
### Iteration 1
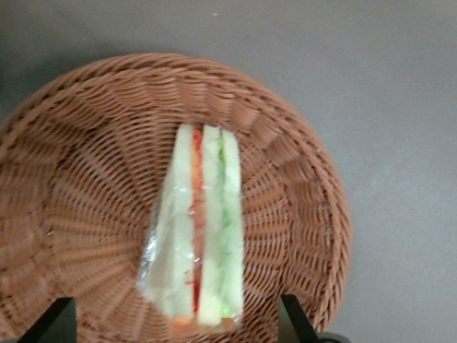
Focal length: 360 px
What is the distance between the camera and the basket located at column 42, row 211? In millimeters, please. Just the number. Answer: 297
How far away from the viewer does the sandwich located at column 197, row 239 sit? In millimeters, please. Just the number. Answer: 258
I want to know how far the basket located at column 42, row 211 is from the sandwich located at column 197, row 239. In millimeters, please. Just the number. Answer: 139

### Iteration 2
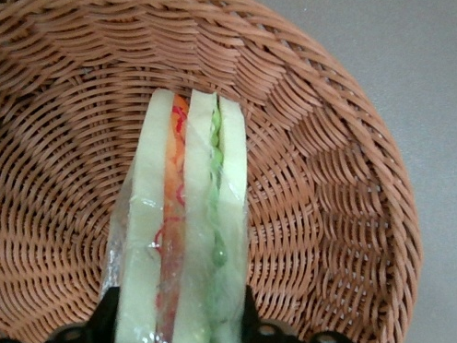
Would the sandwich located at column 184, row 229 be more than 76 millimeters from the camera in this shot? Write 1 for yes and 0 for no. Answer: 1
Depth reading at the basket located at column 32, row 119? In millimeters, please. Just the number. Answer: 199

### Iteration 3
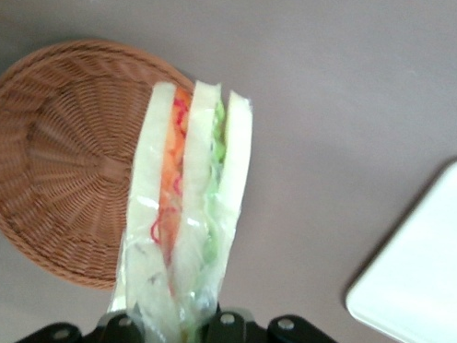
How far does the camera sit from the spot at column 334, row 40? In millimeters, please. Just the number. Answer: 403
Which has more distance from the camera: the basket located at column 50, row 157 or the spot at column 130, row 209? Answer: basket located at column 50, row 157
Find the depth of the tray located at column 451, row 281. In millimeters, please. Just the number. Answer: 492
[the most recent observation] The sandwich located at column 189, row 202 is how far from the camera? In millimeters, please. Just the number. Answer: 127

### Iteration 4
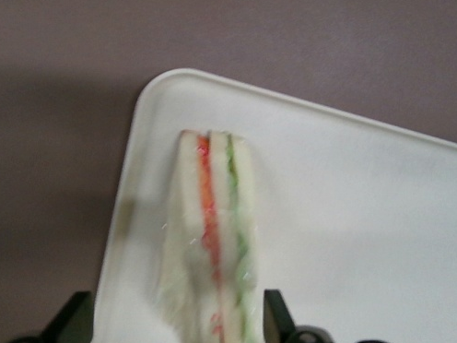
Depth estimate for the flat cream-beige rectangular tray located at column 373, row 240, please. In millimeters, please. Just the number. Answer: 301
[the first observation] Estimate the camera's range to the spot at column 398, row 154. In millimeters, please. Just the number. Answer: 326
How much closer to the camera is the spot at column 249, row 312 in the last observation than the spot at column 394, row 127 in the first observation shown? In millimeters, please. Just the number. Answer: 114
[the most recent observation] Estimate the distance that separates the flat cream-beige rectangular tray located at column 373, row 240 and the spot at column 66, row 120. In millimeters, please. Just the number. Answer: 261
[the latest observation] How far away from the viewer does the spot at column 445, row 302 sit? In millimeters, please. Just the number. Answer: 322
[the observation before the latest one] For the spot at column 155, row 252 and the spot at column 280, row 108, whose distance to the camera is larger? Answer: spot at column 280, row 108
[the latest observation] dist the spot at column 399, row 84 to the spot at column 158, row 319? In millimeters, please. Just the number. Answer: 269
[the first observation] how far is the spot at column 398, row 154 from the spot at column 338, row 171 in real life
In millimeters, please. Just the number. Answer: 57
